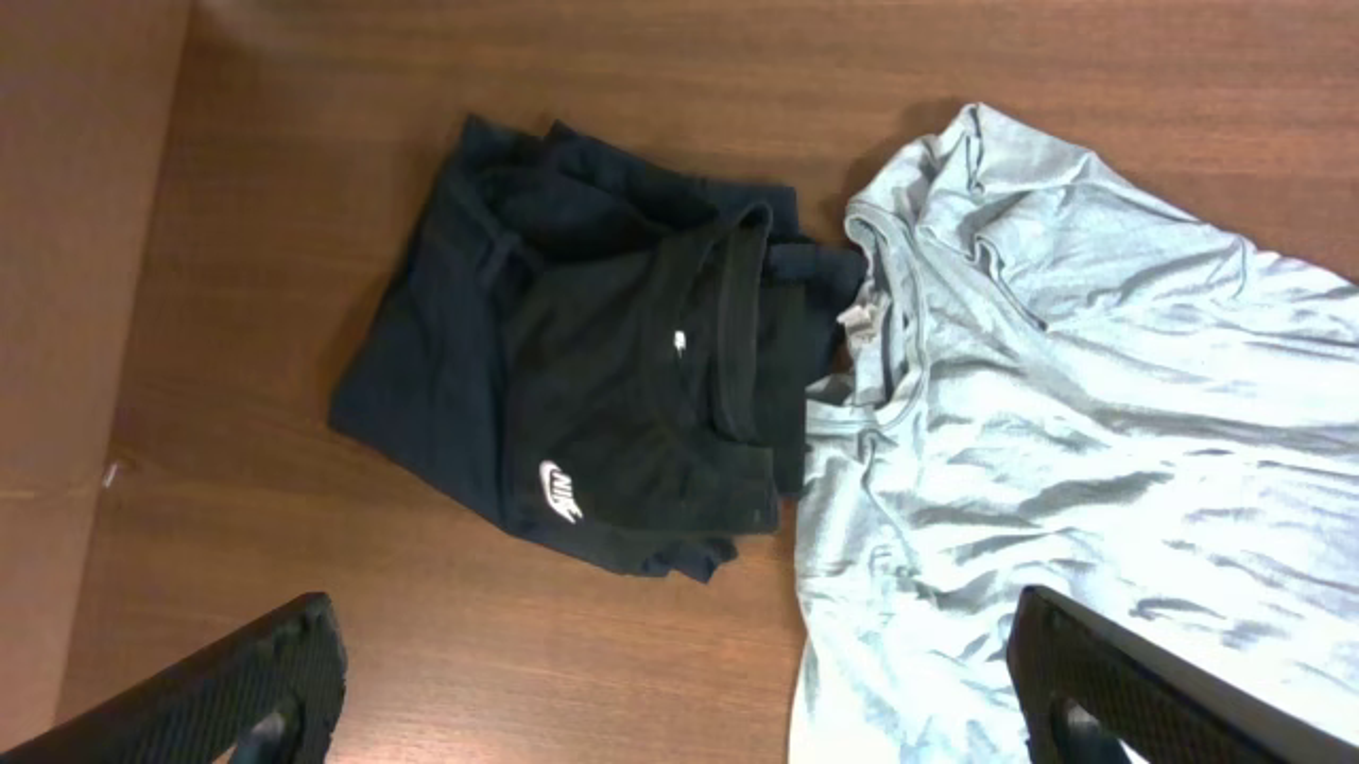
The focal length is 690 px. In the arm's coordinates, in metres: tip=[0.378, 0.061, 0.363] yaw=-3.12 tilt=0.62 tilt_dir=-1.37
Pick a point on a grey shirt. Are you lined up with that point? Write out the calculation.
Grey shirt: at (1084, 433)
Going straight down, the gripper lands at: (744, 522)
Offset right in the picture ≈ 0.215 m
Offset up in the picture ≈ 0.054 m
Picture right, in the arm's axes = (cos(yaw), sin(yaw)) = (cos(-3.12), sin(-3.12)) = (-1.000, -0.022)
Picture up, in the arm's axes = (-sin(yaw), cos(yaw)) = (0.022, -1.000)
Move = offset right · picture right + offset up · picture up = 0.215 · (-1.000, -0.022) + 0.054 · (0.022, -1.000) = (-0.214, -0.059) m
New position = tip + move = (0.378, 0.061) + (-0.214, -0.059) = (0.164, 0.002) m
Distance to move = √((-0.214)² + (-0.059)²) = 0.222 m
Lined up (within 0.02 m)? 0.222 ≥ 0.02, so no
